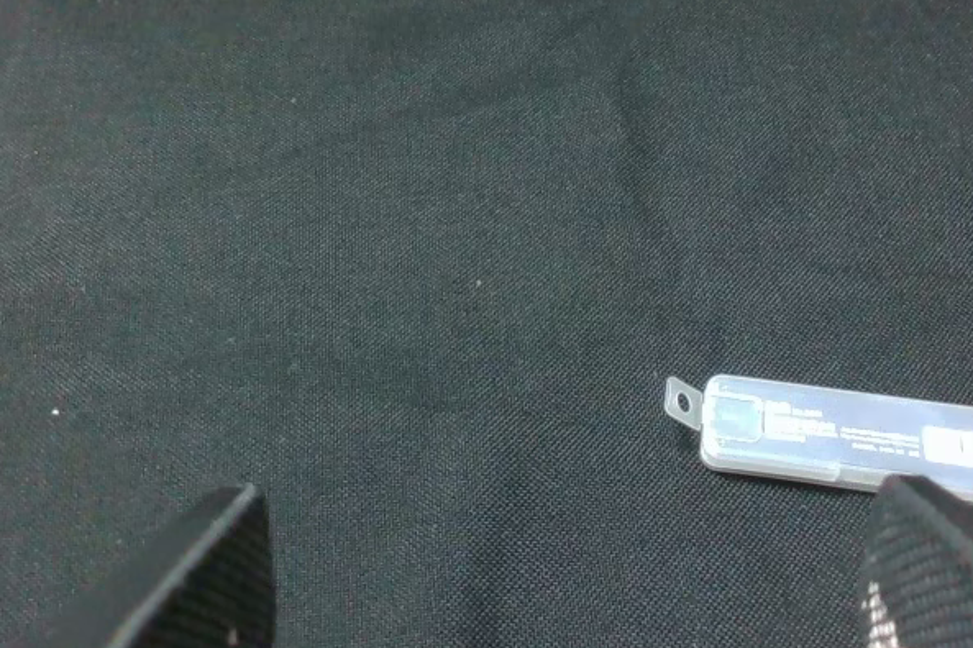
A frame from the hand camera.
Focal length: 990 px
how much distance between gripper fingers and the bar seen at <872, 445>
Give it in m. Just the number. 0.27
